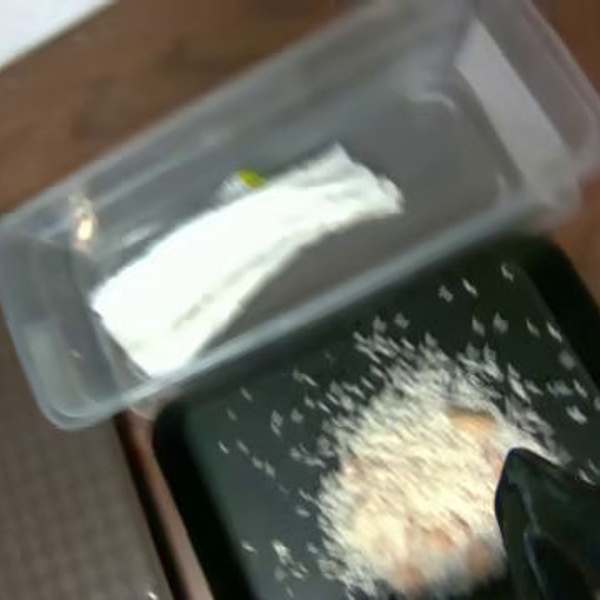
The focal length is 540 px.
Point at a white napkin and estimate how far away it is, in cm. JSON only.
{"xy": [229, 250], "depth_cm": 34.4}
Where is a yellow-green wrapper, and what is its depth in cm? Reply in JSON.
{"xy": [249, 179], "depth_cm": 35.1}
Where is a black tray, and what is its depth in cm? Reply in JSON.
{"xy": [245, 450], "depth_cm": 36.5}
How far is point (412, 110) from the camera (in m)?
0.363
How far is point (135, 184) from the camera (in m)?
0.337
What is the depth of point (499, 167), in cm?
34.2
